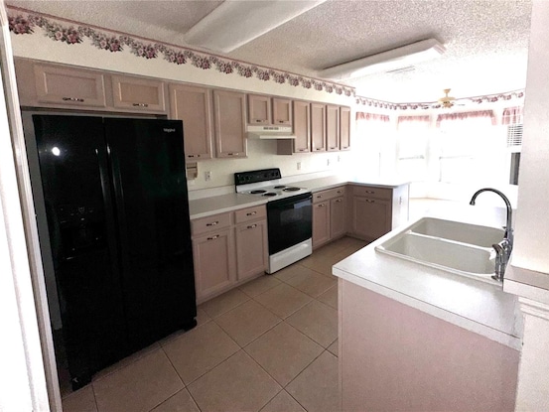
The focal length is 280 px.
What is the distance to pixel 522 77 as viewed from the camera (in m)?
4.36

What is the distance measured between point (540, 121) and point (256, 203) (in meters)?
2.45

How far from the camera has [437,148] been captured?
22.0ft

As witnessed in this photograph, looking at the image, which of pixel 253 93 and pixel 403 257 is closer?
pixel 403 257

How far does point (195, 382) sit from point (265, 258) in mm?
1530

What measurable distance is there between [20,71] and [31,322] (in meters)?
2.21

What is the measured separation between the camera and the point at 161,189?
208cm

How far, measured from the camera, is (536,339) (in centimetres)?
72

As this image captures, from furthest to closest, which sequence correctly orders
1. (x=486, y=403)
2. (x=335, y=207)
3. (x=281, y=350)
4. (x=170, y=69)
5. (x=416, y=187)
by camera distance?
1. (x=416, y=187)
2. (x=335, y=207)
3. (x=170, y=69)
4. (x=281, y=350)
5. (x=486, y=403)

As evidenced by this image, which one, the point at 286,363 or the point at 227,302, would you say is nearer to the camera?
the point at 286,363

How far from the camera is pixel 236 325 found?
2.40 meters

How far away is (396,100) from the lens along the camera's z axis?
21.2ft

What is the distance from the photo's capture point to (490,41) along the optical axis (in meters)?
2.78

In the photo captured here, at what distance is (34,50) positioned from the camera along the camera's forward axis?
6.33 feet

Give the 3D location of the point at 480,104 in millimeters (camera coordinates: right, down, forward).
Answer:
(4275, -2110, 5978)

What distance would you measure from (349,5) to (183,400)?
9.26ft

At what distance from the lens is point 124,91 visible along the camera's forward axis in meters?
2.32

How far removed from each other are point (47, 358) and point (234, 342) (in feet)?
5.16

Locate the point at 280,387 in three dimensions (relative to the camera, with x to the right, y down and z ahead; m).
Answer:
(0.04, 1.14, 1.78)

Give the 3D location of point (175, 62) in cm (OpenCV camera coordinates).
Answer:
(-94, -135, 264)

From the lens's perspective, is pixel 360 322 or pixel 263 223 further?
pixel 263 223

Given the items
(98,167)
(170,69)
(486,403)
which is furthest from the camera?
(170,69)

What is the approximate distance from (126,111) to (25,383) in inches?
92.5
